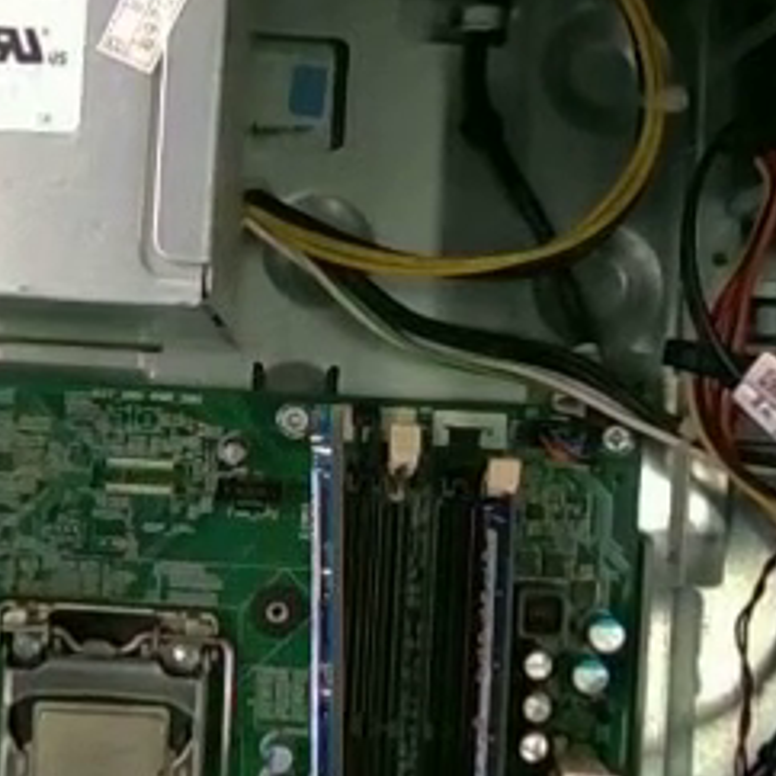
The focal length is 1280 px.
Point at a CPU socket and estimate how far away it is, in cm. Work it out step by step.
Pixel: (110, 687)
Edges: (0, 754), (198, 760)
Apparent size = sqrt((198 - 0)^2 + (760 - 754)^2) = 198 px
Physical size ≈ 4.4 cm
Depth = focal length * physical size / apparent size = 1280 * 4.4 / 198 = 28.4 cm
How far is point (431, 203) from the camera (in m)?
0.297
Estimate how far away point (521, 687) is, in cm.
27.8
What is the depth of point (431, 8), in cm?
29.9
